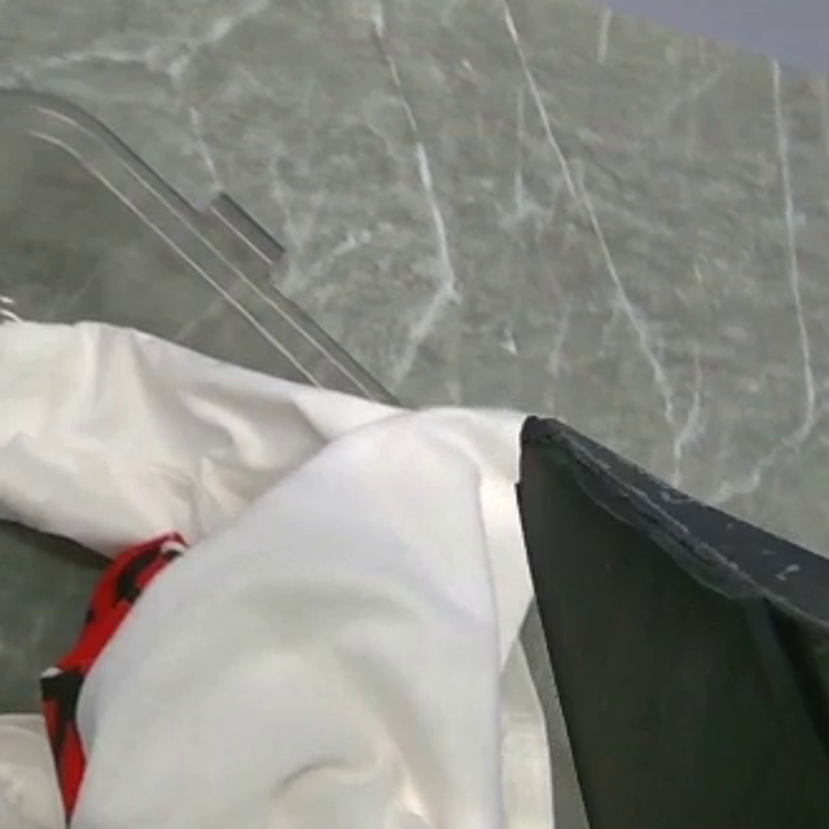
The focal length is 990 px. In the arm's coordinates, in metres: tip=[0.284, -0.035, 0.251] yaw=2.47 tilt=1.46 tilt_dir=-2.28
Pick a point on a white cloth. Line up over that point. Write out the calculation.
White cloth: pixel (311, 716)
Going straight down, the gripper lands at: (20, 708)
Error right in the image: about 0.060 m
Error up in the image: about -0.016 m
Image right, in the arm's axes = (cos(yaw), sin(yaw)) = (cos(2.47), sin(2.47)) = (-0.783, 0.622)
Image up, in the arm's axes = (-sin(yaw), cos(yaw)) = (-0.622, -0.783)
Move = error right * image right + error up * image up = 0.060 * (-0.783, 0.622) + (-0.016) * (-0.622, -0.783) = (-0.037, 0.050) m
Goal = tip + move = (0.284, -0.035) + (-0.037, 0.050) = (0.247, 0.015) m
Length of the move = sqrt((-0.037)^2 + 0.050^2) = 0.062 m
Already lined up (within 0.02 m)? 0.062 >= 0.02, so no
